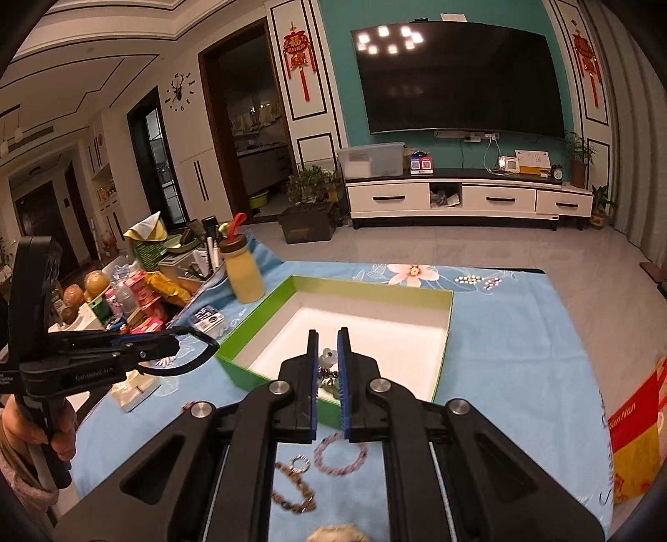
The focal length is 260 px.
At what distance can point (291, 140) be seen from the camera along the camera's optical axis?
2.047 m

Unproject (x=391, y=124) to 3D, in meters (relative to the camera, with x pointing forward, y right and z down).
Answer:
(1.698, 0.473, -1.124)

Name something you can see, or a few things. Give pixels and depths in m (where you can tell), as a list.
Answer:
- green beaded chain (326, 377)
- purple bracelet (340, 455)
- brown bracelet (294, 486)
- blue-clothed counter (509, 359): 0.280 m
- green box (334, 411): 0.228 m

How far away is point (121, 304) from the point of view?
0.527 metres

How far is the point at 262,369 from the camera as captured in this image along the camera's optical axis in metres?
0.361

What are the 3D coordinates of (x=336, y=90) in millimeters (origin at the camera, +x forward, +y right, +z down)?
(1700, 51, -1460)

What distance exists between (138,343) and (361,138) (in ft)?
6.900

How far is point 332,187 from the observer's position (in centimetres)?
199.2

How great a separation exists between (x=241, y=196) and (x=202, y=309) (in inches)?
100.87

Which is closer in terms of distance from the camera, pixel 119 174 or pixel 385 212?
pixel 385 212

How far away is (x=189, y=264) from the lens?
600mm

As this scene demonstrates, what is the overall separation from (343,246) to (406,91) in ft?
4.267

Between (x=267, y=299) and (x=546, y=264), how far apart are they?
1572 mm

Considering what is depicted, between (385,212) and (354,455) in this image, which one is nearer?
(354,455)

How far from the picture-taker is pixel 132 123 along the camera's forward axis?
248.2 centimetres

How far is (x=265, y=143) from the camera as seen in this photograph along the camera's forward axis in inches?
148.81

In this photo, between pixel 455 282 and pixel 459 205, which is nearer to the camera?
pixel 455 282

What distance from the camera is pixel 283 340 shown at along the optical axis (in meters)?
0.412
